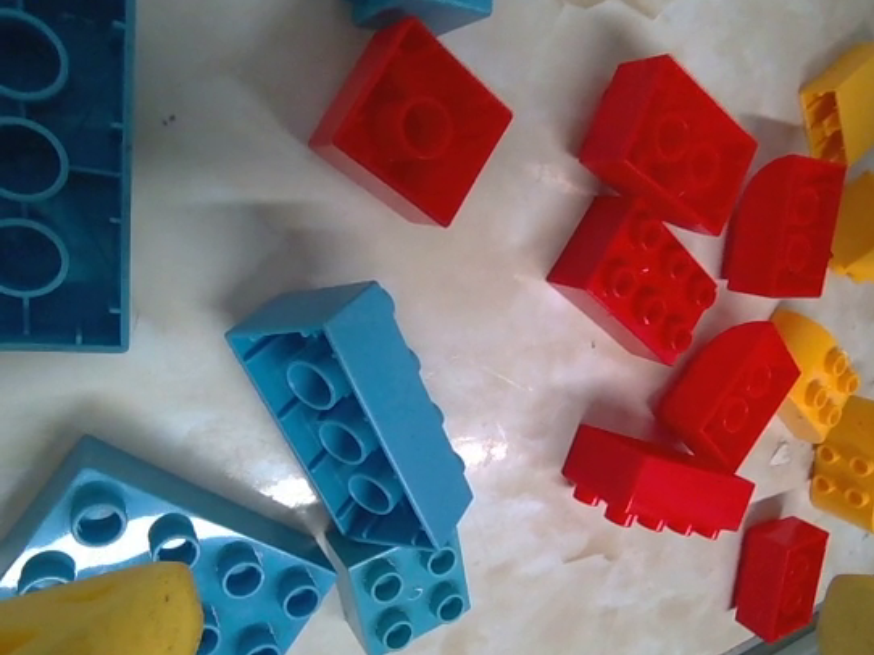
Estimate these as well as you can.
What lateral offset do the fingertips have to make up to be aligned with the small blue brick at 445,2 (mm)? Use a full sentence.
The arm's lateral step to align the jaws with the small blue brick at 445,2 is 13 mm left.
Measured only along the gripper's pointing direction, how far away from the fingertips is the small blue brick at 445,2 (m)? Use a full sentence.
Along the tool axis, the small blue brick at 445,2 sits beyond the tool tip by 0.075 m.
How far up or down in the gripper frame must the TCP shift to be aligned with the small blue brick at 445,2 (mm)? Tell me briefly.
Move the gripper 83 mm up.
